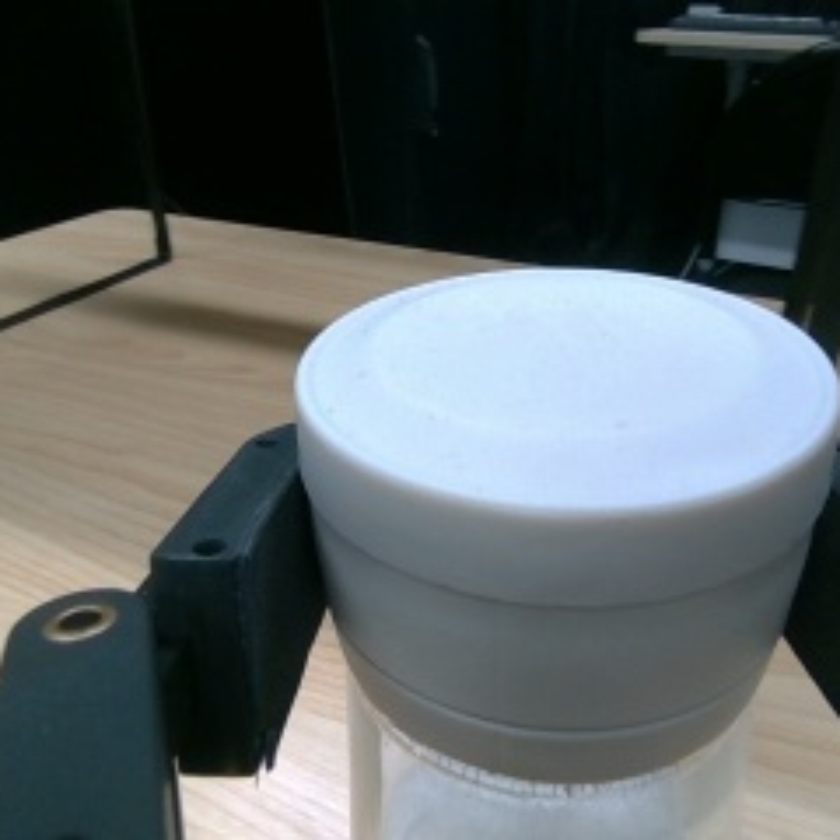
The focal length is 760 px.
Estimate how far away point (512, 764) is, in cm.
7.2
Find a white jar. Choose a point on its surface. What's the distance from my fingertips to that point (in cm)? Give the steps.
Where the fingertips would meet: pixel (539, 464), depth ≈ 11.2 cm
White jar: pixel (568, 421), depth ≈ 6.8 cm
Forward = object depth − fingertip depth = 6.8 − 11.2 = -4.4 cm
Right of the fingertips ≈ -0.1 cm
Down from the fingertips ≈ -0.6 cm
Total distance = √(forward² + right² + down²) = √((-4.4)² + (-0.1)² + (-0.6)²) = 4.4 cm
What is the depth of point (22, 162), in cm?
136.2
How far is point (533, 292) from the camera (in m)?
0.090
